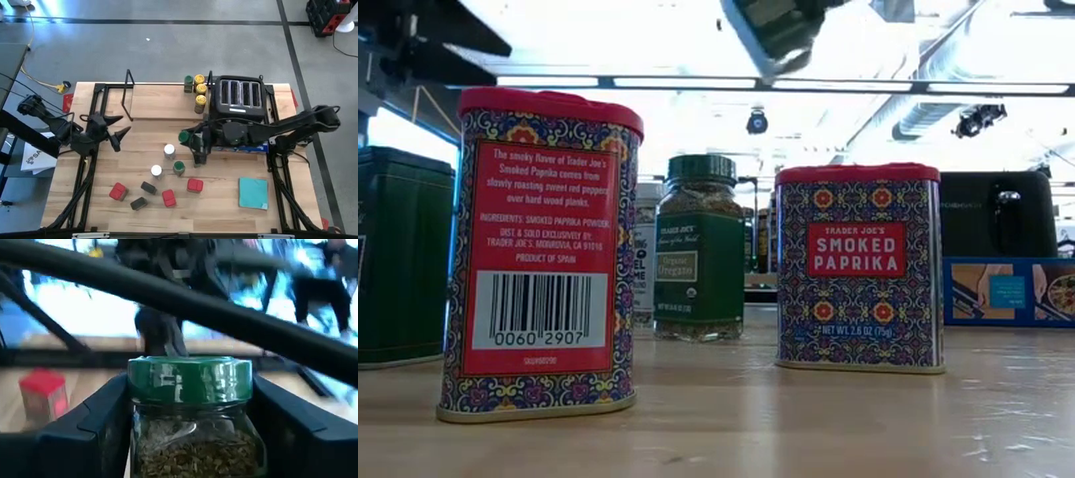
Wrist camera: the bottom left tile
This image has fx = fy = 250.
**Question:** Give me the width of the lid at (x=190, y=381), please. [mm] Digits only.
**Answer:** 13

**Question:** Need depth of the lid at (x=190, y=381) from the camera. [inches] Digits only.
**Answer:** 2.9

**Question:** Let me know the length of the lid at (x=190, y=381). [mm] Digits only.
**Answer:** 38

